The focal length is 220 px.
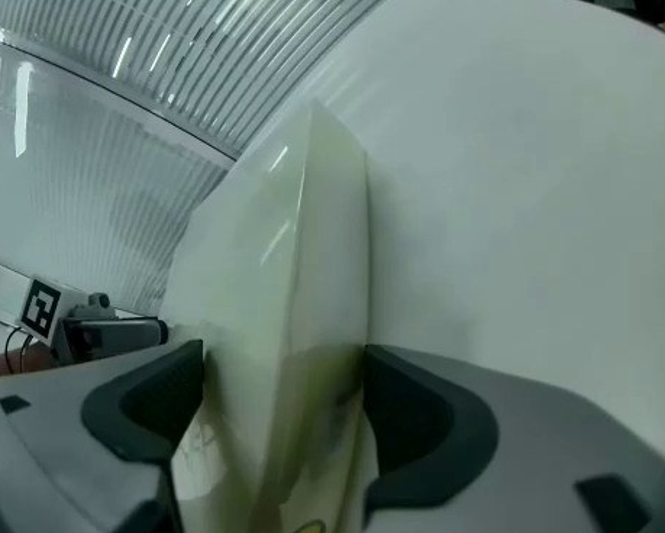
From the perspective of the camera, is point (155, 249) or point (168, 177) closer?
point (168, 177)

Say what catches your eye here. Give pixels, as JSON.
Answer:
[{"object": "folder", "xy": [281, 249]}]

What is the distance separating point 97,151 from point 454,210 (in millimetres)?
641

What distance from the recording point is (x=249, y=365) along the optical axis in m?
0.071

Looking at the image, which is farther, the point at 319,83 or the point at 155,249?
the point at 155,249

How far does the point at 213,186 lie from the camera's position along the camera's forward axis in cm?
46.6

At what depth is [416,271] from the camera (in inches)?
4.12

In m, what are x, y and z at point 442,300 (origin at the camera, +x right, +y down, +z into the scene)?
(0.047, 0.015, 0.094)

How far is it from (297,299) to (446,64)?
0.197 metres

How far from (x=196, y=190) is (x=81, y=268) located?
0.669 meters

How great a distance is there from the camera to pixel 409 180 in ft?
0.399

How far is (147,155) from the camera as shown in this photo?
0.336 m

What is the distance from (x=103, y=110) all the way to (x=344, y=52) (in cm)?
48.0

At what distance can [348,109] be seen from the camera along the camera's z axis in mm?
184

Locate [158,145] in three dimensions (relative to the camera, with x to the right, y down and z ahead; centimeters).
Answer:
(-37.0, -25.8, 33.1)

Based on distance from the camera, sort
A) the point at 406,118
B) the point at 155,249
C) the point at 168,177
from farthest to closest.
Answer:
1. the point at 155,249
2. the point at 168,177
3. the point at 406,118

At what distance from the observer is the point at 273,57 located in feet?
0.926

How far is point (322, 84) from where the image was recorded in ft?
0.783
